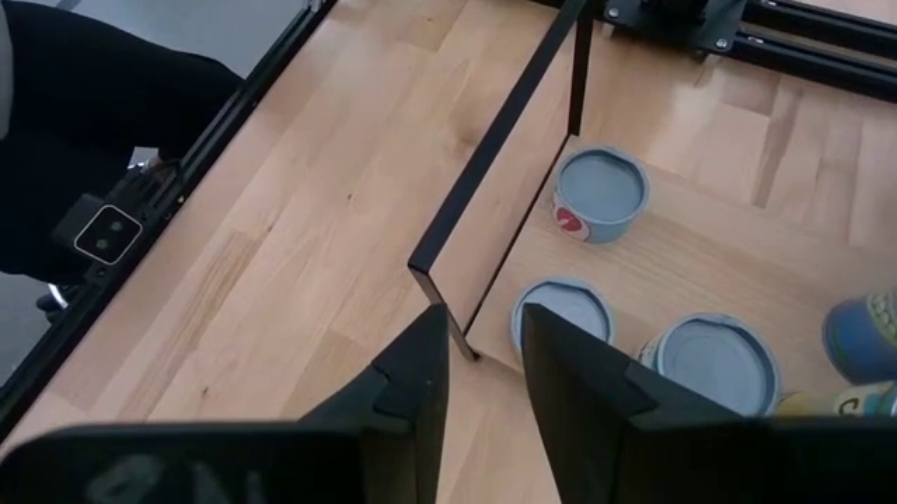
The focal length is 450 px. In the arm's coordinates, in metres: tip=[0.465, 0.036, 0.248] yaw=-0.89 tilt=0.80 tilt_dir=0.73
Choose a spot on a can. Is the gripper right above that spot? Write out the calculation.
Can: at (599, 200)
Going straight down, the gripper lands at: (479, 419)
Offset right in the picture ≈ 0.088 m
Offset up in the picture ≈ 0.141 m
Picture right, in the arm's axes = (cos(yaw), sin(yaw)) = (cos(-0.89), sin(-0.89)) = (0.629, -0.777)
Picture up, in the arm's axes = (-sin(yaw), cos(yaw)) = (0.777, 0.629)
Move = offset right · picture right + offset up · picture up = 0.088 · (0.629, -0.777) + 0.141 · (0.777, 0.629) = (0.165, 0.020) m
New position = tip + move = (0.465, 0.036) + (0.165, 0.020) = (0.630, 0.056) m
Length of the move = √(0.165² + 0.020²) = 0.166 m
Lined up (within 0.02 m)? 0.166 ≥ 0.02, so no
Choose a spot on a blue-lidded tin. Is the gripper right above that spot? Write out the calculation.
Blue-lidded tin: at (861, 321)
Going straight down, the gripper lands at: (479, 419)
Offset right in the picture ≈ 0.235 m
Offset up in the picture ≈ 0.049 m
Picture right, in the arm's axes = (cos(yaw), sin(yaw)) = (cos(-0.89), sin(-0.89)) = (0.629, -0.777)
Picture up, in the arm's axes = (-sin(yaw), cos(yaw)) = (0.777, 0.629)
Move = offset right · picture right + offset up · picture up = 0.235 · (0.629, -0.777) + 0.049 · (0.777, 0.629) = (0.186, -0.152) m
New position = tip + move = (0.465, 0.036) + (0.186, -0.152) = (0.651, -0.116) m
Length of the move = √(0.186² + (-0.152)²) = 0.240 m
Lined up (within 0.02 m)? 0.240 ≥ 0.02, so no
